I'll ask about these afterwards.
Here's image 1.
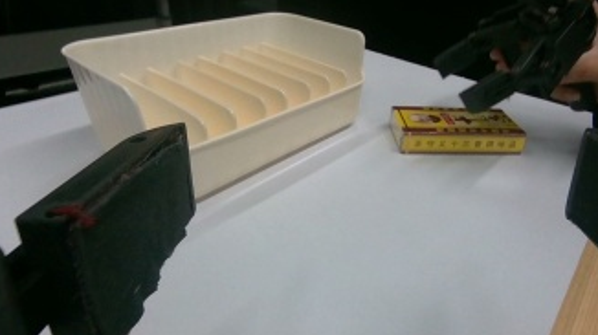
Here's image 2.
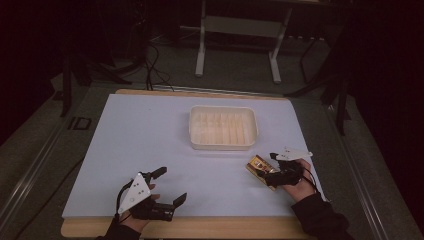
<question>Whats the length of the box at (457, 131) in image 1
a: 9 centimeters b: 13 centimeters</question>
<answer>b: 13 centimeters</answer>
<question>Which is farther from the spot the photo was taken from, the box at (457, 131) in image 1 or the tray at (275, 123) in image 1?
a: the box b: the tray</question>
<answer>a: the box</answer>
